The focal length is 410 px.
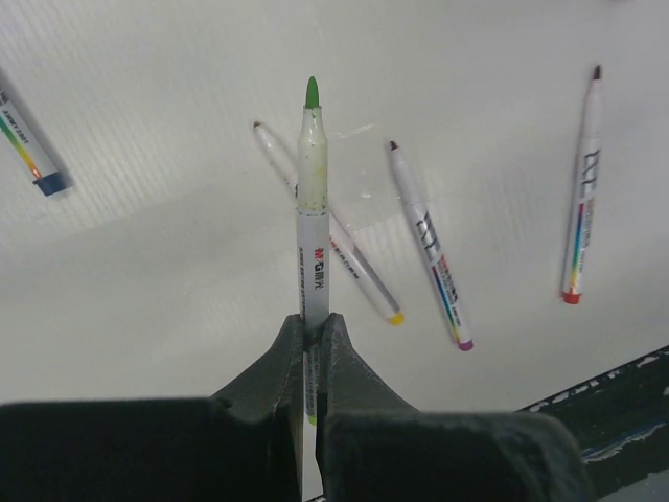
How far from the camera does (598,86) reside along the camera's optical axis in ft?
0.693

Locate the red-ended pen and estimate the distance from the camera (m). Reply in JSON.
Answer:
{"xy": [580, 199], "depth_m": 0.229}

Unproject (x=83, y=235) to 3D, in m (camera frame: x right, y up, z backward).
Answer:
(-0.121, 0.009, -0.189)

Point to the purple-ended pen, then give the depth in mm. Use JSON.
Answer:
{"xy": [431, 251], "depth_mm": 219}

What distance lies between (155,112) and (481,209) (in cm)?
17.1

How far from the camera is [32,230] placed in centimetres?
18.4

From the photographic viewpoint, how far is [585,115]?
217 millimetres

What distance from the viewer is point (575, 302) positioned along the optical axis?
24.9cm

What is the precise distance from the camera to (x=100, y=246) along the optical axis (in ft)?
0.631

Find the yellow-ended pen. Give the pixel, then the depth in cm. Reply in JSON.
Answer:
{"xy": [345, 261], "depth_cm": 21.8}

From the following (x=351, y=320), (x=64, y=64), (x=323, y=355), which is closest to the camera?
(x=323, y=355)

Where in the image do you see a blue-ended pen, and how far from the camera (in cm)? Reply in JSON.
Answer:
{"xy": [26, 146], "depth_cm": 16.6}

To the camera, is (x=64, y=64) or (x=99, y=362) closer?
(x=64, y=64)

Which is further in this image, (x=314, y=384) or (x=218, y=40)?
(x=218, y=40)

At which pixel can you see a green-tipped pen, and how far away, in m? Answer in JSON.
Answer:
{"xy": [312, 209], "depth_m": 0.115}

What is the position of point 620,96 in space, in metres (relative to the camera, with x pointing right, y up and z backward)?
(0.153, 0.086, -0.219)

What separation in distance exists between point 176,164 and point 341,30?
9.7 centimetres

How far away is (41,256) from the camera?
0.189m

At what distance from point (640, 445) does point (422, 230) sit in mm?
269

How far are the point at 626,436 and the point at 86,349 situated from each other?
0.376 meters

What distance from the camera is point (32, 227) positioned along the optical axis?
0.603ft

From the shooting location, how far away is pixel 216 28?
0.567ft
